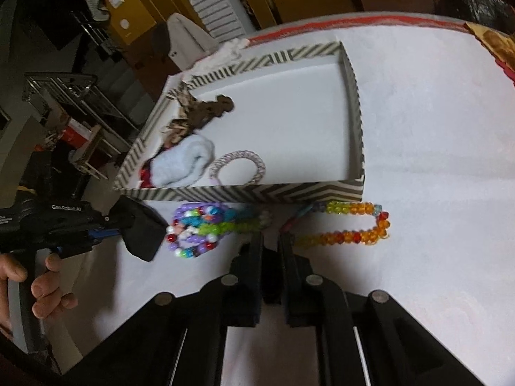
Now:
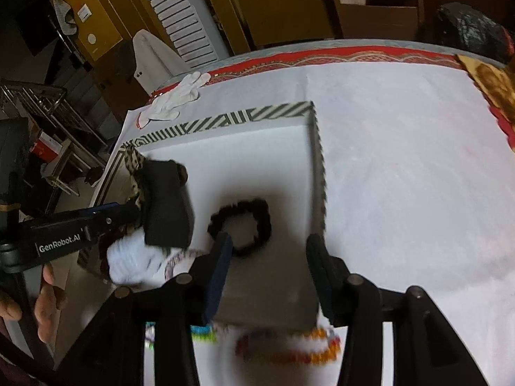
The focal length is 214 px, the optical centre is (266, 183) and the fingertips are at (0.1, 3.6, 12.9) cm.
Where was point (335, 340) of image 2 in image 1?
[383, 214]
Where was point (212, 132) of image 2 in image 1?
[256, 73]
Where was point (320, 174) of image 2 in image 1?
[354, 94]
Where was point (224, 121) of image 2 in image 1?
[268, 60]
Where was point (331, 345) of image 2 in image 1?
[379, 220]
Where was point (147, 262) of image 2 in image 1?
[192, 163]
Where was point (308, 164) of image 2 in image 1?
[342, 91]
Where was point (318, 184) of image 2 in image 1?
[352, 102]
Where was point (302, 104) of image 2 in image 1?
[333, 44]
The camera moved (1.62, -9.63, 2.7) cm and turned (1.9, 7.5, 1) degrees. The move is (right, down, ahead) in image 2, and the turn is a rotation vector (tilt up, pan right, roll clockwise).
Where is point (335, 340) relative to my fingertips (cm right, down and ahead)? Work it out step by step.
In image 1: (383, 214)
Lens distortion: too large to triangulate
Depth by eye ≈ 12.9 cm
Right of the camera ≈ 5.5 cm
Down from the camera ≈ 12.4 cm
From the fingertips = (right, down, depth) - fingertips = (5.5, 12.4, 12.9) - (0.1, 3.6, 12.9) = (5.4, 8.8, 0.0) cm
Between the fingers? no
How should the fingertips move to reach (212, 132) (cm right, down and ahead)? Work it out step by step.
In image 1: (256, 73)
Lens distortion: too large to triangulate
Depth by eye ≈ 28.3 cm
Right of the camera ≈ -7.6 cm
Down from the camera ≈ -7.0 cm
From the fingertips = (right, down, depth) - fingertips = (-7.6, -7.0, 28.3) - (0.1, 3.6, 12.9) = (-7.7, -10.6, 15.4) cm
Between the fingers? no
